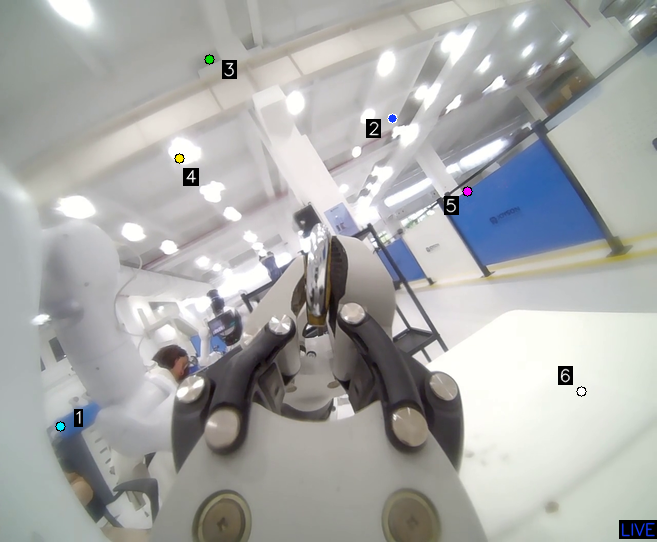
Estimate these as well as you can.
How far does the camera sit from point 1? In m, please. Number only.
1.91
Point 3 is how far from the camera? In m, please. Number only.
2.70
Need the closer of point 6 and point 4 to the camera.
point 6
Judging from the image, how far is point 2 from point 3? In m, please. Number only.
3.39
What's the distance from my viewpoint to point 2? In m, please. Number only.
4.73
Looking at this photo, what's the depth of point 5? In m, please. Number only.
2.80
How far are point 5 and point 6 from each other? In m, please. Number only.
3.00
